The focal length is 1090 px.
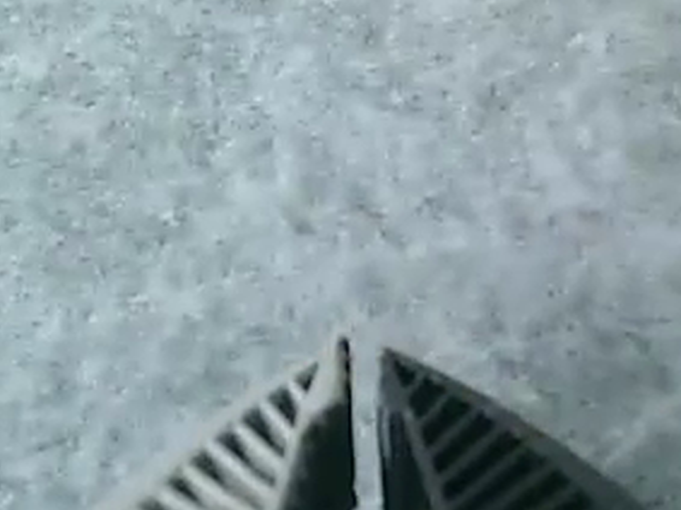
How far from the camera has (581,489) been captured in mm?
98

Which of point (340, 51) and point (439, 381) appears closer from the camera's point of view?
point (439, 381)

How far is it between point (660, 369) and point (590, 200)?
0.096ft

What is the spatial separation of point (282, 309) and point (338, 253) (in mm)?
13

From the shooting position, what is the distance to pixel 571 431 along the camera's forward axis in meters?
0.161

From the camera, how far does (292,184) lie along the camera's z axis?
18.7 centimetres

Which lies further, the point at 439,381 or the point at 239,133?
the point at 239,133

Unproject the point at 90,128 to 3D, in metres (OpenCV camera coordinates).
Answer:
(-0.045, -0.023, 0.202)

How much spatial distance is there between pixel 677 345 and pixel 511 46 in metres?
0.060

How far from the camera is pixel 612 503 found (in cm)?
9.6

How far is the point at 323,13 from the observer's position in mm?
199

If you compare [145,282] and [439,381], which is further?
[145,282]

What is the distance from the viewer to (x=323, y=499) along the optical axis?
115 millimetres

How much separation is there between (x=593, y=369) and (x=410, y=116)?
54 mm

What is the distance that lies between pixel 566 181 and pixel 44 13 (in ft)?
0.355

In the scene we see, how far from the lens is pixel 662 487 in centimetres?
15.5

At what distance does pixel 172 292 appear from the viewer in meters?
0.185

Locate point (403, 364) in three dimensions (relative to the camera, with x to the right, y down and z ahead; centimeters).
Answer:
(0.7, 1.2, 12.4)

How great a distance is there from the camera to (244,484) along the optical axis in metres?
0.104

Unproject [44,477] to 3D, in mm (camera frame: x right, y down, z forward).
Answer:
(-46, 35, 181)

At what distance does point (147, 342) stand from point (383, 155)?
49 mm
